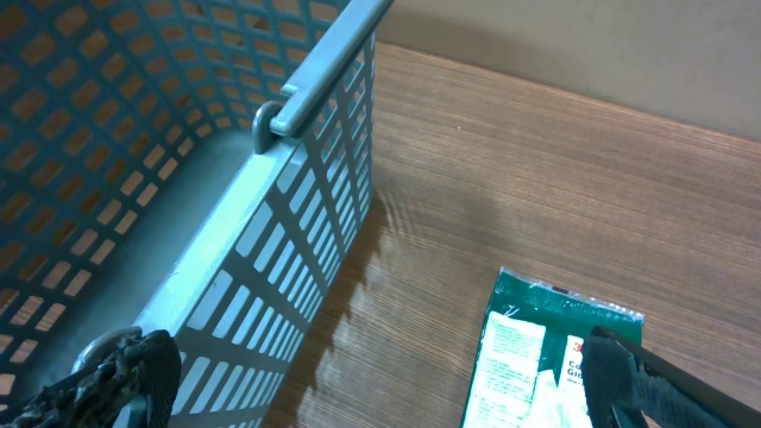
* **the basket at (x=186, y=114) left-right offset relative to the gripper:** Left by 224 mm
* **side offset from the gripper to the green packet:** Right by 148 mm
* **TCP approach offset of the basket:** 373 mm
